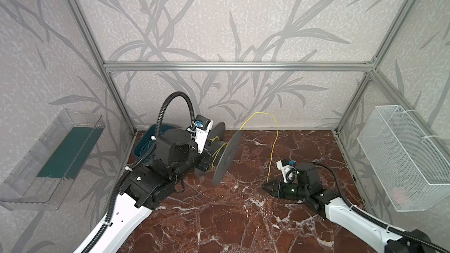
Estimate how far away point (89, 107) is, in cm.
91.0
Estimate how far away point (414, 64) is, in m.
0.793
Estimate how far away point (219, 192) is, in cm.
98.7
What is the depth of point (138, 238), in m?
0.854
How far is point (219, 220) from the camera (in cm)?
90.9
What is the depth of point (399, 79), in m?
0.859
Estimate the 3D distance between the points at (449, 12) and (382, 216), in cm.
77.4
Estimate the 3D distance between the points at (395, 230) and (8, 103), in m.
0.986
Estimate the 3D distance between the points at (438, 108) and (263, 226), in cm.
72.3
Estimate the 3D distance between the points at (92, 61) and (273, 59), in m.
0.781
